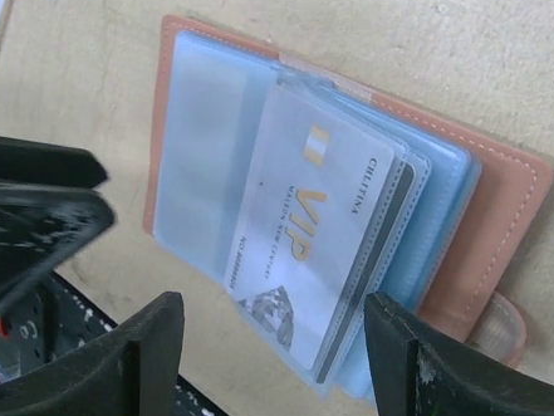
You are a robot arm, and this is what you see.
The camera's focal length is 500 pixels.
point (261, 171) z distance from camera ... 0.180m
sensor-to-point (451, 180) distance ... 0.136m
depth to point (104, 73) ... 0.251m
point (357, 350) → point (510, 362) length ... 0.049m
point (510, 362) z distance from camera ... 0.152m
